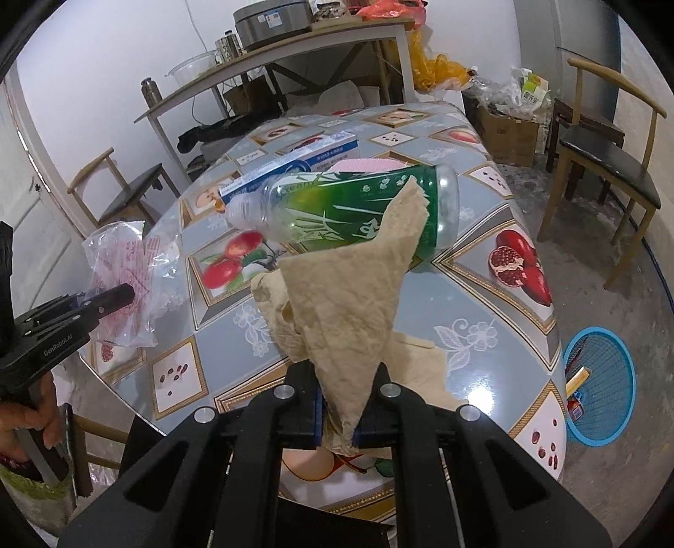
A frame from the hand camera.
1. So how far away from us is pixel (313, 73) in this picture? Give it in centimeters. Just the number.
135.5
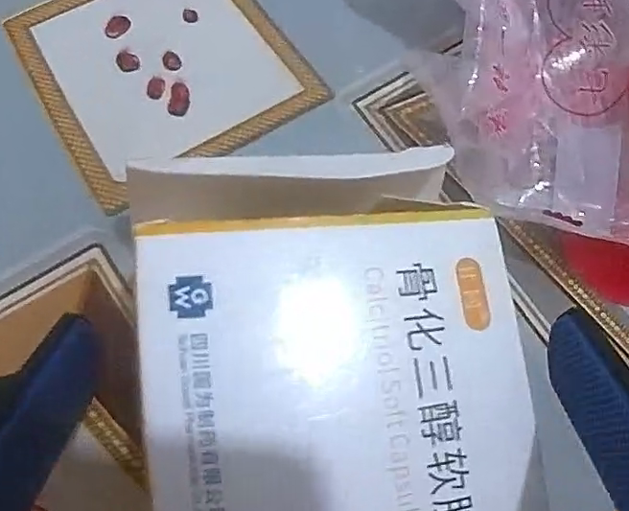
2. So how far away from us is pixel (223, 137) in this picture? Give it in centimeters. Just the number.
14.5
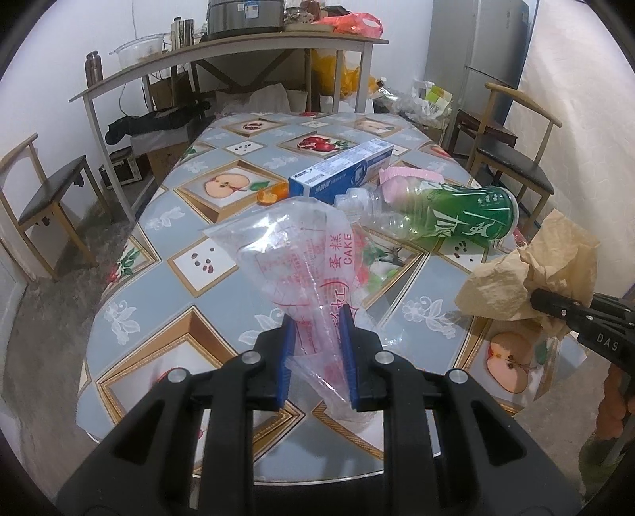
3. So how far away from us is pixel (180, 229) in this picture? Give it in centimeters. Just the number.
26.4
